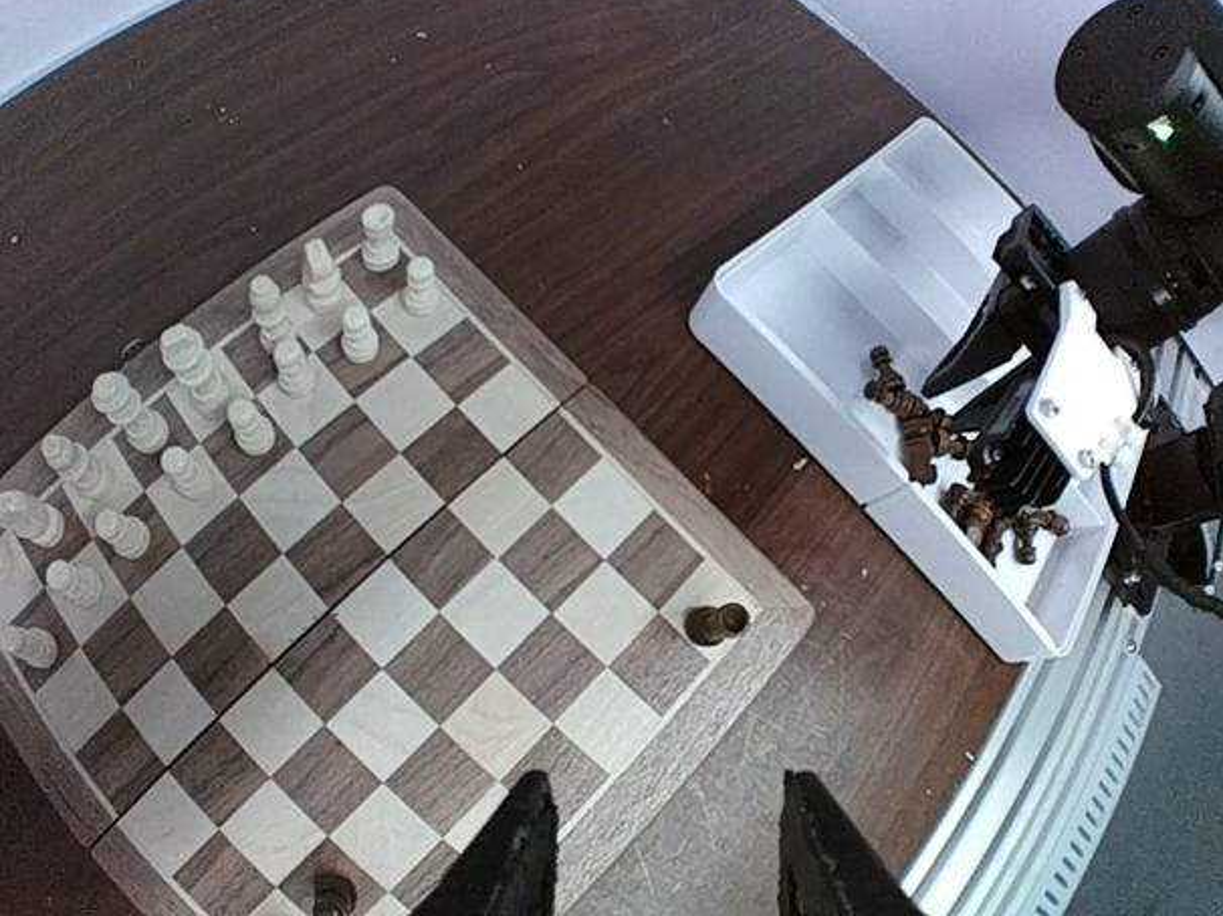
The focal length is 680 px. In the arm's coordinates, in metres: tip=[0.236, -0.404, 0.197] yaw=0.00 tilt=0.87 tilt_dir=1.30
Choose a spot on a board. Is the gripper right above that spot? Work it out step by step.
Board: at (418, 604)
Going straight down, the gripper lands at: (539, 755)
Offset right in the picture: about -0.048 m
Offset up in the picture: about 0.053 m
Picture right, in the arm's axes = (cos(yaw), sin(yaw)) = (cos(0.00), sin(0.00)) = (1.000, 0.000)
Picture up, in the arm's axes = (-sin(yaw), cos(yaw)) = (0.000, 1.000)
Move = offset right * picture right + offset up * picture up = -0.048 * (1.000, 0.000) + 0.053 * (0.000, 1.000) = (-0.048, 0.053) m
Goal = tip + move = (0.236, -0.404) + (-0.048, 0.053) = (0.188, -0.351) m
Length of the move = sqrt((-0.048)^2 + 0.053^2) = 0.072 m
Lined up (within 0.02 m)? 0.072 >= 0.02, so no
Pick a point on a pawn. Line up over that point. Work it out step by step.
Pawn: at (118, 531)
Going straight down, the gripper lands at: (539, 755)
Offset right in the picture: about -0.165 m
Offset up in the picture: about 0.058 m
Picture right, in the arm's axes = (cos(yaw), sin(yaw)) = (cos(0.00), sin(0.00)) = (1.000, 0.000)
Picture up, in the arm's axes = (-sin(yaw), cos(yaw)) = (0.000, 1.000)
Move = offset right * picture right + offset up * picture up = -0.165 * (1.000, 0.000) + 0.058 * (0.000, 1.000) = (-0.165, 0.058) m
Goal = tip + move = (0.236, -0.404) + (-0.165, 0.058) = (0.071, -0.346) m
Length of the move = sqrt((-0.165)^2 + 0.058^2) = 0.175 m
Already lined up (within 0.02 m)? 0.175 >= 0.02, so no
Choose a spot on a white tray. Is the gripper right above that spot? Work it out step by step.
White tray: at (796, 315)
Going straight down, the gripper lands at: (539, 755)
Offset right in the picture: about 0.127 m
Offset up in the picture: about 0.228 m
Picture right, in the arm's axes = (cos(yaw), sin(yaw)) = (cos(0.00), sin(0.00)) = (1.000, 0.000)
Picture up, in the arm's axes = (-sin(yaw), cos(yaw)) = (0.000, 1.000)
Move = offset right * picture right + offset up * picture up = 0.127 * (1.000, 0.000) + 0.228 * (0.000, 1.000) = (0.127, 0.228) m
Goal = tip + move = (0.236, -0.404) + (0.127, 0.228) = (0.363, -0.176) m
Length of the move = sqrt(0.127^2 + 0.228^2) = 0.261 m
Lined up (within 0.02 m)? 0.261 >= 0.02, so no
